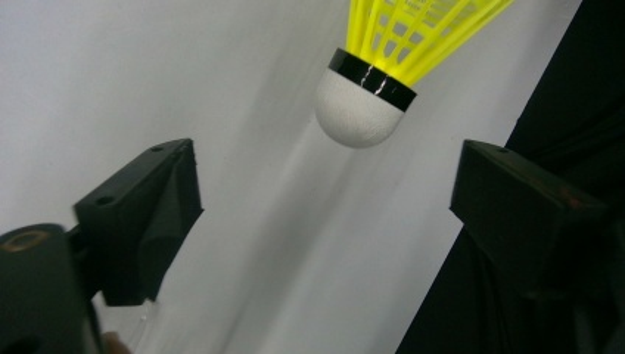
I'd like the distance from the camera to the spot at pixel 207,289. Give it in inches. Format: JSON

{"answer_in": 6.5}

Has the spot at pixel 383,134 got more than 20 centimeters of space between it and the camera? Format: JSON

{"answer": false}

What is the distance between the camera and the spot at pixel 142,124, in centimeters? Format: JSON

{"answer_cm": 15.1}

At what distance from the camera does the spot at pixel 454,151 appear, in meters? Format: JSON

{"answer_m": 0.167}

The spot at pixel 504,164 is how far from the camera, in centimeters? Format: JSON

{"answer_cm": 8.3}

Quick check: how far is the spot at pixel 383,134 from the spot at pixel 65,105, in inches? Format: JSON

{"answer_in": 5.8}

